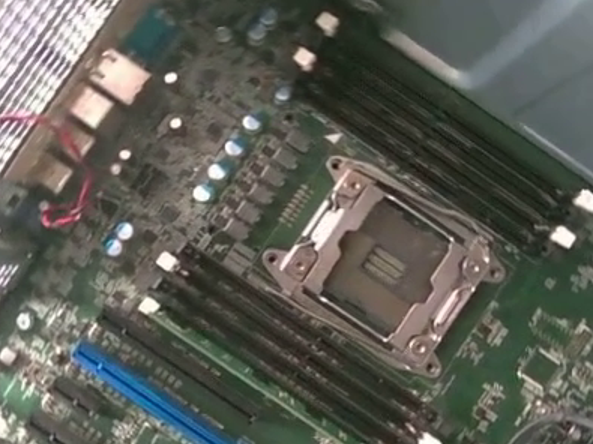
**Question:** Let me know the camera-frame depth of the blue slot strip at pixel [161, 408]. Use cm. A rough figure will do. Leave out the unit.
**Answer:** 28

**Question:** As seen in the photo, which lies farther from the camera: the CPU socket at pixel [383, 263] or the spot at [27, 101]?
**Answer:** CPU socket at pixel [383, 263]

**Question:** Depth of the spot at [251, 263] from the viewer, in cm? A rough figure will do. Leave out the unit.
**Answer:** 29

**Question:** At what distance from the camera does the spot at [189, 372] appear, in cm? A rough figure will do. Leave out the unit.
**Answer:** 28

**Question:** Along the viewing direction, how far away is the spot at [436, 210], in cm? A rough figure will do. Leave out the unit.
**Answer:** 29

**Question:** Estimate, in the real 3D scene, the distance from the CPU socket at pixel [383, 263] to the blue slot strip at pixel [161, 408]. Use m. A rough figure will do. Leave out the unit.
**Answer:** 0.13

